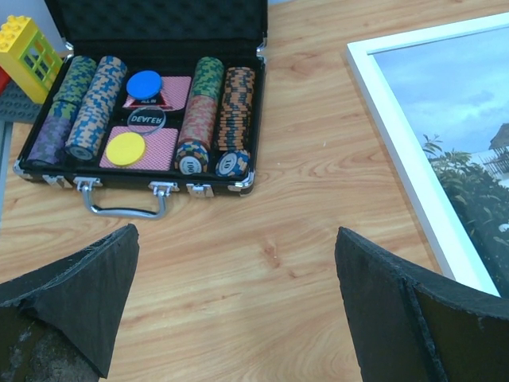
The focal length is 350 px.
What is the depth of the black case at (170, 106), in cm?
48.4
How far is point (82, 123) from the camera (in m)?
0.43
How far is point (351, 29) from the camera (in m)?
0.53
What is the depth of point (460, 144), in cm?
40.7
